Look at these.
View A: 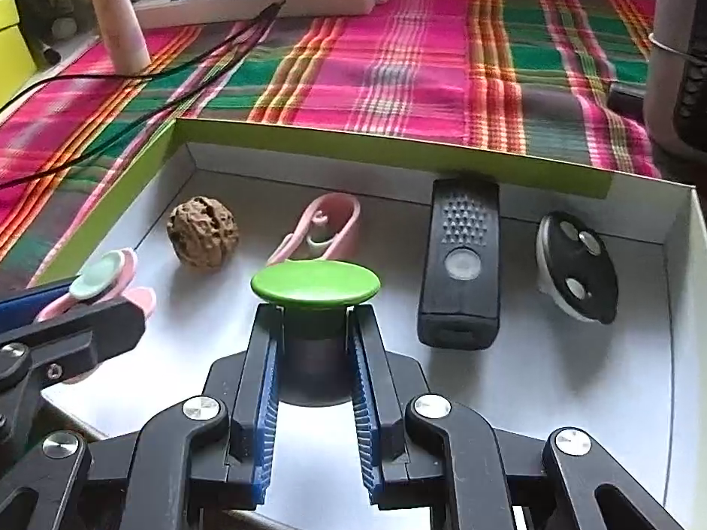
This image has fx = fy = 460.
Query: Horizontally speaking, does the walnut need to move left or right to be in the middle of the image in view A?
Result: right
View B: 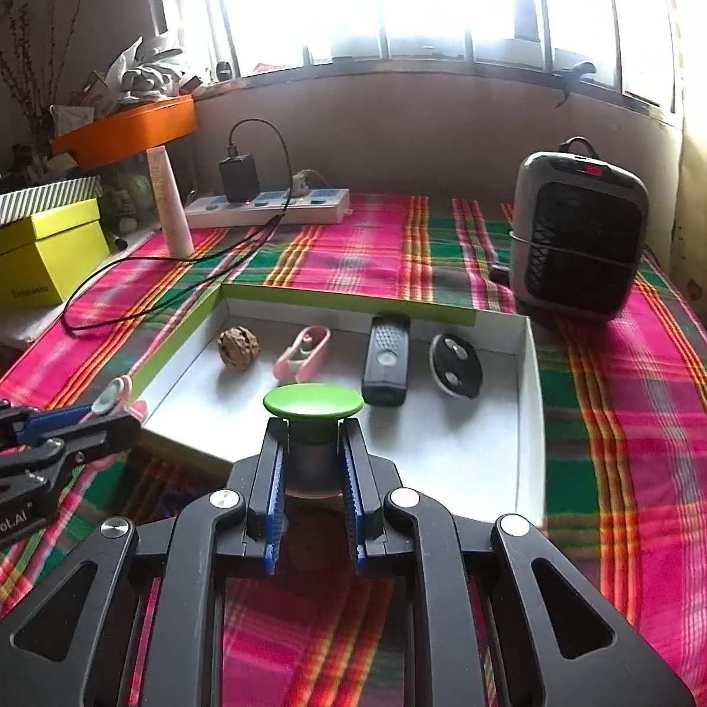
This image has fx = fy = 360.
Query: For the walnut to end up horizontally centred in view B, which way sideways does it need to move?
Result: right
